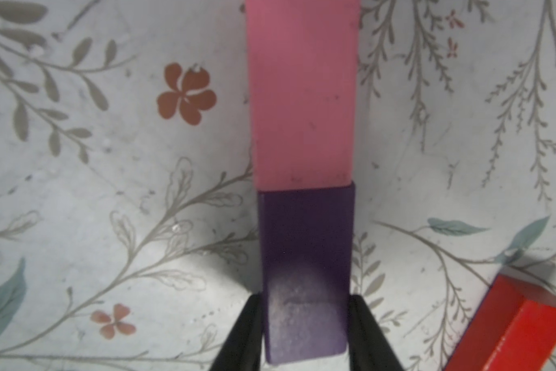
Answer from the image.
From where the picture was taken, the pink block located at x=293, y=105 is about 7 centimeters away.
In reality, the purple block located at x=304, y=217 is 3 centimeters wide.
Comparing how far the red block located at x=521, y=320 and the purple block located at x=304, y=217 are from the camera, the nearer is the purple block.
